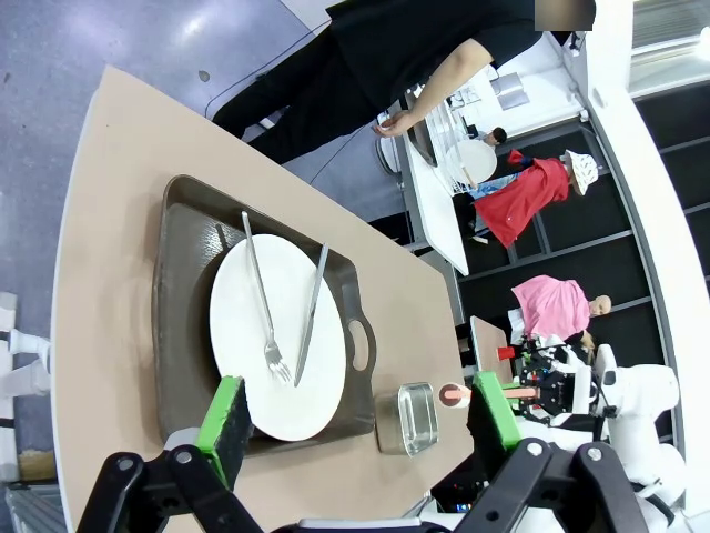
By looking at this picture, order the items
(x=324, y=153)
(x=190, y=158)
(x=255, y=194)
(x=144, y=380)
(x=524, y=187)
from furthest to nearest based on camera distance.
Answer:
(x=324, y=153) → (x=524, y=187) → (x=255, y=194) → (x=190, y=158) → (x=144, y=380)

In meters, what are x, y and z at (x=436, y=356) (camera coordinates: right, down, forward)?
(0.217, 0.222, 1.032)

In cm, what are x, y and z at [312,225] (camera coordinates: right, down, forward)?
(-6.8, -7.6, 65.3)

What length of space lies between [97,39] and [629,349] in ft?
15.943

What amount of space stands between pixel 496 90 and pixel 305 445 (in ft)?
17.063

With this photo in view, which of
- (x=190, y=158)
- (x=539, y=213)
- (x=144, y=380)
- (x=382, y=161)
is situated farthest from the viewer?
(x=539, y=213)

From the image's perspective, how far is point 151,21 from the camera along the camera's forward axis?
1509 millimetres

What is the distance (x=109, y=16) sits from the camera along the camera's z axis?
50.09 inches

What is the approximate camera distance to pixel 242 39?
7.153 ft

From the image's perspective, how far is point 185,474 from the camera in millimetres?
88

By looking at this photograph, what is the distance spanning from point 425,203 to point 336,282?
862 millimetres

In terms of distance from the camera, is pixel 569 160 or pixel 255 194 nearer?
pixel 255 194

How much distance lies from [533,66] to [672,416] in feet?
14.531

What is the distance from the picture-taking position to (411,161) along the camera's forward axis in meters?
1.437

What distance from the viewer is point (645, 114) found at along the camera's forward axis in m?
3.537

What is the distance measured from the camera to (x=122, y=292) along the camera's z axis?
32.5 centimetres

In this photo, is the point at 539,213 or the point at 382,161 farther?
the point at 539,213

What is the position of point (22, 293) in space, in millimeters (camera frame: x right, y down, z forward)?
(-951, 60, 876)

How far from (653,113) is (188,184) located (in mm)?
5076

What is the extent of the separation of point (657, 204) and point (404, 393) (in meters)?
4.255

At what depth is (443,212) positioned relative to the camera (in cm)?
165.2

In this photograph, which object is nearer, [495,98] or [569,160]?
[569,160]

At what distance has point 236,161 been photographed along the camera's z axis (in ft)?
1.701
